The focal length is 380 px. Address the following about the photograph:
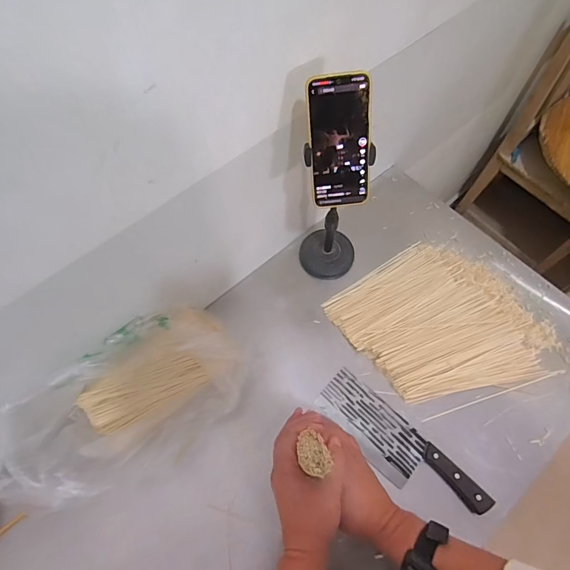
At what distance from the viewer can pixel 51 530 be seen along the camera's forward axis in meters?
0.599

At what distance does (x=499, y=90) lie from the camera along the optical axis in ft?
3.605

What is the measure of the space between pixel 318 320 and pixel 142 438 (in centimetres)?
36.5

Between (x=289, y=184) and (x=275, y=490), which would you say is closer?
(x=275, y=490)

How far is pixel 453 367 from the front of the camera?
694mm

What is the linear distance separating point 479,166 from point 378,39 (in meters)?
1.054

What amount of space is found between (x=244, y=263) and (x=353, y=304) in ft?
0.742

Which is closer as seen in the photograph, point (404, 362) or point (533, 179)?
point (404, 362)

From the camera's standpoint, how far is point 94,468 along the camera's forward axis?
0.514 metres

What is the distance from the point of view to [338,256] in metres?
0.789

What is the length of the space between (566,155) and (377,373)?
3.262ft

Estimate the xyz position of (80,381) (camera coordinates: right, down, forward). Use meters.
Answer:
(-0.291, 0.138, 0.547)

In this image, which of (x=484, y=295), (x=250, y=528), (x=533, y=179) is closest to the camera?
(x=250, y=528)

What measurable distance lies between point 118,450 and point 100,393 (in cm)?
15.1

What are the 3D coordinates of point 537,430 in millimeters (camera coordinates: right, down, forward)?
(429, 248, 654)

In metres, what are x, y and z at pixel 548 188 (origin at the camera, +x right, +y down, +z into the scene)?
(0.875, -0.320, 1.278)

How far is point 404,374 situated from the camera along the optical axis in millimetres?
687

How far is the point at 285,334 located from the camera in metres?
0.733

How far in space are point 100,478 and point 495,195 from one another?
1853mm

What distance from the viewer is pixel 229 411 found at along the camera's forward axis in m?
0.626

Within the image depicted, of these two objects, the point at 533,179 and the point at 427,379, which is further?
the point at 533,179

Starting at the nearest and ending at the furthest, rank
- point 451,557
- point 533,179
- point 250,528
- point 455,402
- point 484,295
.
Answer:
point 451,557, point 250,528, point 455,402, point 484,295, point 533,179

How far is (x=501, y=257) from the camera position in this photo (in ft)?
2.667
